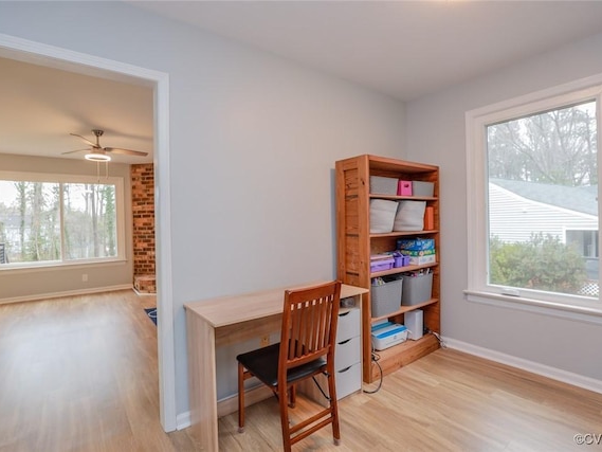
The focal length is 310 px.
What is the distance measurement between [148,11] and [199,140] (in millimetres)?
781

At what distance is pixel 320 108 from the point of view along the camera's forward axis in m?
2.66

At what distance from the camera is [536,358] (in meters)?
2.48

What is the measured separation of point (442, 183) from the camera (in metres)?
3.08

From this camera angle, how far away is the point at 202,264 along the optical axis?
2.04 meters

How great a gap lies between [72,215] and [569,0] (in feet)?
22.7

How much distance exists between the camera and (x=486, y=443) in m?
1.74

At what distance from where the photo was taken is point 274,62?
238cm

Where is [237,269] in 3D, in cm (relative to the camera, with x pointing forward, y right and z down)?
(218, -45, 31)

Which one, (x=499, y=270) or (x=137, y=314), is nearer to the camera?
(x=499, y=270)

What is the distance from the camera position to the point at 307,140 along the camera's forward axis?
257cm

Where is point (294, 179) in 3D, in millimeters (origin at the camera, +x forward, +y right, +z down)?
(2488, -51, -374)

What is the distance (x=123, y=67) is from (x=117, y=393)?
2.27 meters

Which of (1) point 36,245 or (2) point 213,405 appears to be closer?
(2) point 213,405

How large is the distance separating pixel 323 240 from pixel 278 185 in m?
0.63

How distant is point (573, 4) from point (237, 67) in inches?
83.8

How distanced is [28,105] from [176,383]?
315 cm

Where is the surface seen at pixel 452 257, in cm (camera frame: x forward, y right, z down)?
(302, 148, 31)

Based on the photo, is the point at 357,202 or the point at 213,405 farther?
the point at 357,202

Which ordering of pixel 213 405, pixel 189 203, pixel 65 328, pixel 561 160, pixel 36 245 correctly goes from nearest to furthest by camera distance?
pixel 213 405 → pixel 189 203 → pixel 561 160 → pixel 65 328 → pixel 36 245

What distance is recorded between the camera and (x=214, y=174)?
2091 millimetres

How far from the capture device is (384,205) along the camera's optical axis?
262cm

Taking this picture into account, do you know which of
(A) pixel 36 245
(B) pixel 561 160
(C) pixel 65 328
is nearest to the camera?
(B) pixel 561 160
